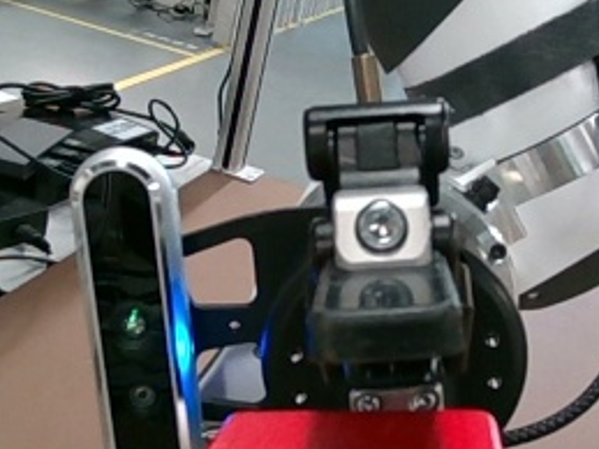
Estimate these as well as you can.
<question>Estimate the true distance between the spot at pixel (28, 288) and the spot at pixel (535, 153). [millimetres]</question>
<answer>690 millimetres</answer>
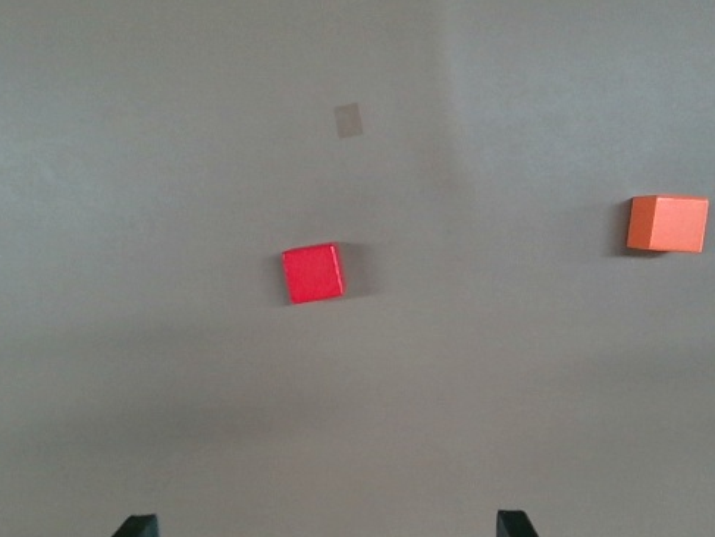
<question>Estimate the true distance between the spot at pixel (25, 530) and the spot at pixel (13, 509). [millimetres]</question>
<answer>26 millimetres</answer>
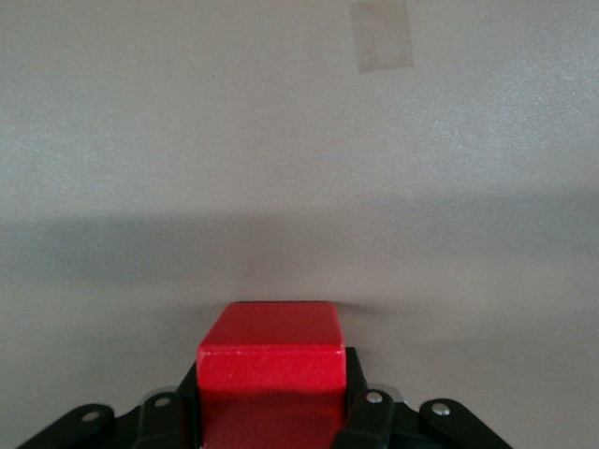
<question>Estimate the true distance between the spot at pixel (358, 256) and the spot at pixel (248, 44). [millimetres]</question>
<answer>104 millimetres</answer>
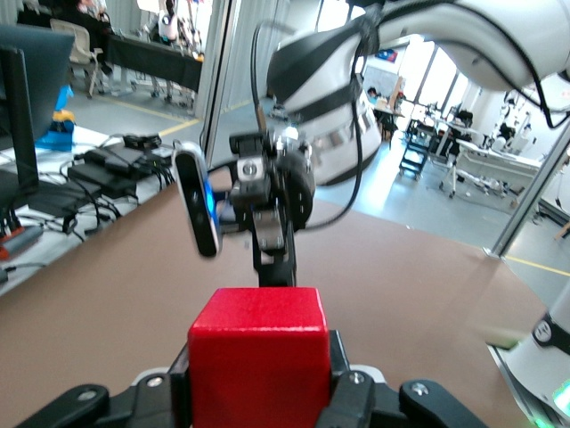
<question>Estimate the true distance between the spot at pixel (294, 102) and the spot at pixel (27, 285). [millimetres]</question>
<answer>568 millimetres</answer>
